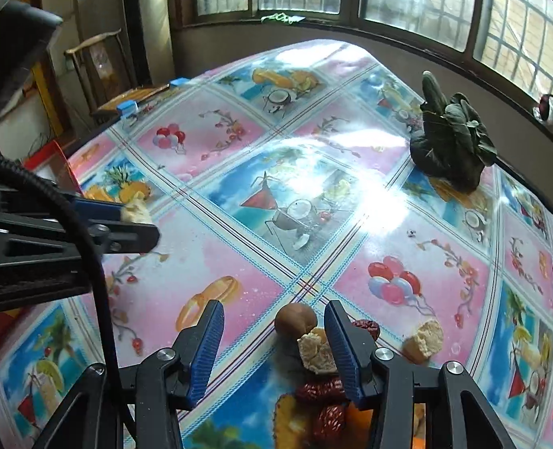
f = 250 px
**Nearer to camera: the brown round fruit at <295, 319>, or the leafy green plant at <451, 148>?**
brown round fruit

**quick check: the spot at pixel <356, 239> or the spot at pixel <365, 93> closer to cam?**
spot at pixel <356, 239>

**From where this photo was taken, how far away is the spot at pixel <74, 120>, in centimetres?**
130.7

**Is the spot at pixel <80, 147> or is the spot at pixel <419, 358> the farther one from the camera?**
spot at pixel <80, 147>

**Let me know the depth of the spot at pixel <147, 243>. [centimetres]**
14.1

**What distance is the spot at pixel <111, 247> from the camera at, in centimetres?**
11.0

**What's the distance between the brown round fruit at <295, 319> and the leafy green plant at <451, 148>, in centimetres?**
28.8

